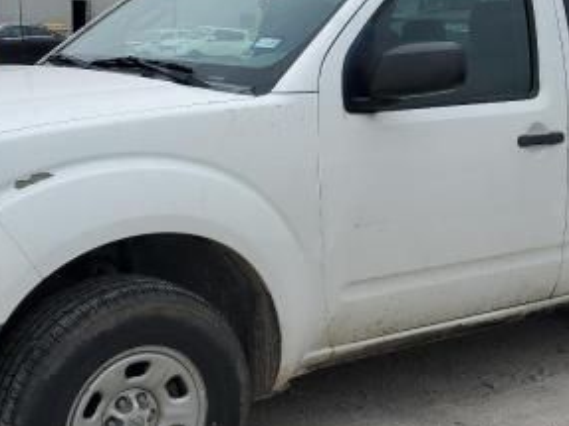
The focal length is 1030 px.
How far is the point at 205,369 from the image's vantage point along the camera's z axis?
9.56ft

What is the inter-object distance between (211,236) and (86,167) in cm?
43

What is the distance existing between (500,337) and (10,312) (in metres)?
2.99

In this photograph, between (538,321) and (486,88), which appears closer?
(486,88)

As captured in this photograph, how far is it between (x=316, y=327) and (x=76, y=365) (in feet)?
2.98

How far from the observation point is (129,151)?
279 cm

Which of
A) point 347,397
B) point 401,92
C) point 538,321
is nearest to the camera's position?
point 401,92

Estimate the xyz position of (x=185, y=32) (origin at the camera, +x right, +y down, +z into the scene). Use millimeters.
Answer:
(-353, -641, 3688)

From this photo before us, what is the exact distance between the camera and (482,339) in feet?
16.2

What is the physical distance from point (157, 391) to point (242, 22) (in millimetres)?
1351

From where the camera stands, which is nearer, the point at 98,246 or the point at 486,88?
the point at 98,246

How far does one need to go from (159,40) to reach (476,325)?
1.57 m

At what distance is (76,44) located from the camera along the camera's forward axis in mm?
4062

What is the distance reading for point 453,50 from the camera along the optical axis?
318 centimetres

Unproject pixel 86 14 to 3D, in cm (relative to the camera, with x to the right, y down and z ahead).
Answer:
(-122, -122, 639)

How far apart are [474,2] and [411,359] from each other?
1668mm

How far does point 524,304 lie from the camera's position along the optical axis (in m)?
3.96

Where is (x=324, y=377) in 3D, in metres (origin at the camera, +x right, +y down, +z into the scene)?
(0.17, 0.70, 4.38)

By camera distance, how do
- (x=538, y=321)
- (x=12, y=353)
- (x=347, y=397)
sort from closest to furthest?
(x=12, y=353)
(x=347, y=397)
(x=538, y=321)

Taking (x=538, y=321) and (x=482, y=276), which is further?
(x=538, y=321)

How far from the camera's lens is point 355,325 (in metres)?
3.41

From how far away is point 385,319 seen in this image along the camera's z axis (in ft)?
11.4

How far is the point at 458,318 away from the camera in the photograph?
3.74 m
